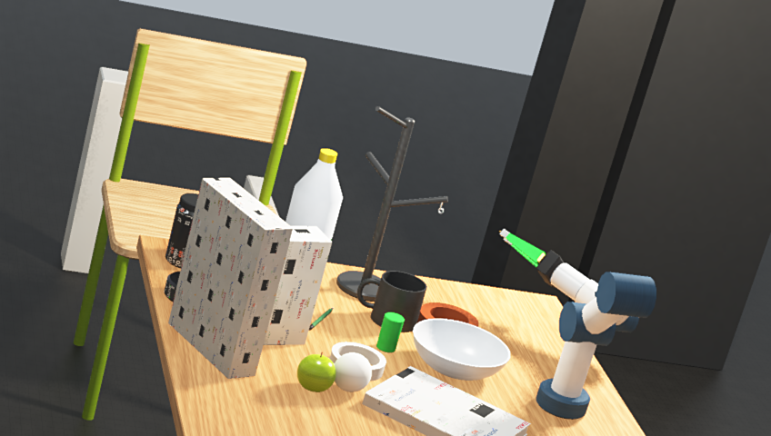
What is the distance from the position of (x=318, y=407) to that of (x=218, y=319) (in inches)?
8.80

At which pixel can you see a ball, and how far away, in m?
(352, 372), 3.272 m

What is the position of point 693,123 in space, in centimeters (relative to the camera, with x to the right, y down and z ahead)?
(86.9, -26.8, 549.6)

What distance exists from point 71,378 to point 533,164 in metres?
1.45

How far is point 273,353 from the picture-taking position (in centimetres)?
337.3

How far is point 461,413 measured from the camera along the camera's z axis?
10.803ft

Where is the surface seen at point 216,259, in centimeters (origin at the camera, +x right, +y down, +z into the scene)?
(-28.2, 6.9, 325.5)

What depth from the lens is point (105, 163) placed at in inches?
206.18

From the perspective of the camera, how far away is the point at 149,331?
513.3 centimetres

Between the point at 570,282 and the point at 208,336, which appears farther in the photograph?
the point at 570,282

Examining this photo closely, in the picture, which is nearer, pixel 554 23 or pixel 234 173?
pixel 554 23

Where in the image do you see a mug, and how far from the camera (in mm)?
(395, 297), 3564 mm

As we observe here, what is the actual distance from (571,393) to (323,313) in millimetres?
481

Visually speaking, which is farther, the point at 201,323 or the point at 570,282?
the point at 570,282

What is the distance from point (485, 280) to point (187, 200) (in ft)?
7.15

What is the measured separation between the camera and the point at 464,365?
340.2 centimetres

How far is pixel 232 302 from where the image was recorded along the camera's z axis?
3223 mm

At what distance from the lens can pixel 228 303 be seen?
3.23 m

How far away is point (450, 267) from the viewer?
6079 millimetres
